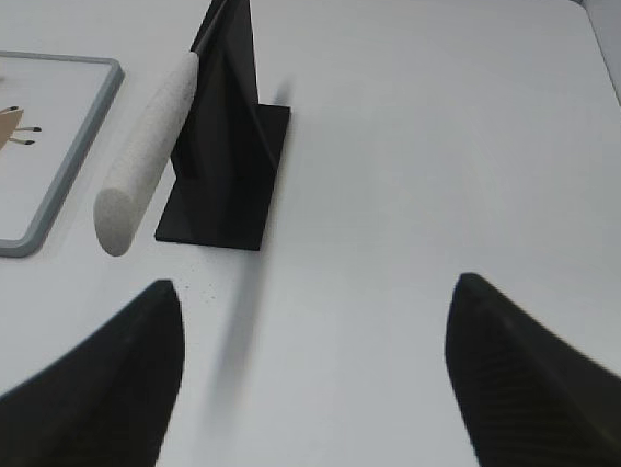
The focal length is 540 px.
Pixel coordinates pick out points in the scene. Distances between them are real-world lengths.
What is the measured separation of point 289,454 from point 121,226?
16.5cm

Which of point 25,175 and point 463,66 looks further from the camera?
point 463,66

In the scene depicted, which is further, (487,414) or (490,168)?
(490,168)

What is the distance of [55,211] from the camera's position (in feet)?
1.343

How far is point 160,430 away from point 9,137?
16.51 inches

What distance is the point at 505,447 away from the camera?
94 millimetres

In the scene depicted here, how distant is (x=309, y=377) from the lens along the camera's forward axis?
33.6 cm

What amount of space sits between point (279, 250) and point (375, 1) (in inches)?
13.62

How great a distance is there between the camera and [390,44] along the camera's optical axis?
1.773 feet

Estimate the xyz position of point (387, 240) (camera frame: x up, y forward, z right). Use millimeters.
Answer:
(-5, 396, 57)

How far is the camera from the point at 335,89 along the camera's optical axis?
19.66 inches

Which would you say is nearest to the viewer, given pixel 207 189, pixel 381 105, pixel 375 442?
pixel 375 442

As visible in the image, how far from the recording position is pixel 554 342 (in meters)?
0.090

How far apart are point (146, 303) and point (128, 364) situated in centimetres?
1.7

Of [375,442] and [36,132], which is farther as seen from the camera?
[36,132]

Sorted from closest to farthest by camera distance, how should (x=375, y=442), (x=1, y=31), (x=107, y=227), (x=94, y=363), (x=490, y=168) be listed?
1. (x=94, y=363)
2. (x=107, y=227)
3. (x=375, y=442)
4. (x=490, y=168)
5. (x=1, y=31)

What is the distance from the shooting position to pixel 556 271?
38.2cm

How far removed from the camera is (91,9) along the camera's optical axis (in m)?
0.567

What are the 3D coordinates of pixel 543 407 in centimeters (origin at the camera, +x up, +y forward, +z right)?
(-2.5, 7.8, 3.4)

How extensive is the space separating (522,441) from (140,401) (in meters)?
0.065

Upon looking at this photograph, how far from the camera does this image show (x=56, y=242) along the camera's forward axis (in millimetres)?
395

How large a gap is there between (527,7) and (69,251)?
1.723ft

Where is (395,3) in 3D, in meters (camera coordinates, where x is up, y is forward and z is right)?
(0.254, 0.584, 0.094)
